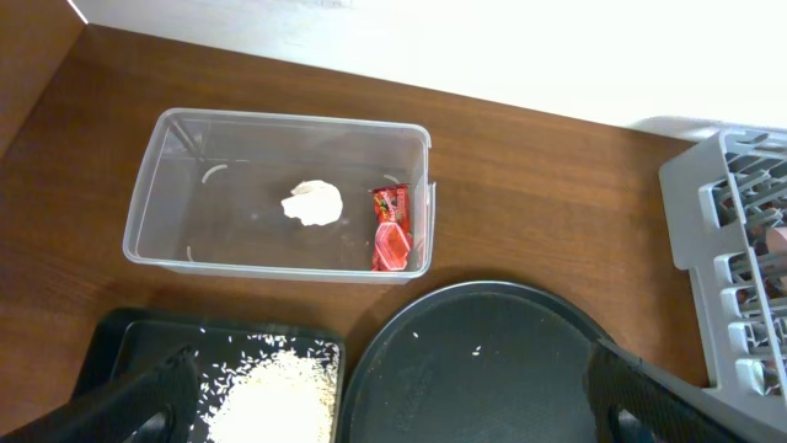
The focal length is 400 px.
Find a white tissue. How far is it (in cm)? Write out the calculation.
Location: (312, 204)
Edge pixels: (282, 205), (341, 200)
Size in pixels = √((341 - 282)² + (205 - 200)²) = 59 px
Actual size ≈ 7.3 cm
Distance from the camera = focal length · actual size / size in pixels = 400 · 7.3 / 59 = 49.5 cm
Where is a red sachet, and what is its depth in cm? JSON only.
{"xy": [391, 197], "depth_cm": 51.9}
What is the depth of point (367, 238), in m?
0.525
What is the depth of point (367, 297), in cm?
49.8
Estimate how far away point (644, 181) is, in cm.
59.3
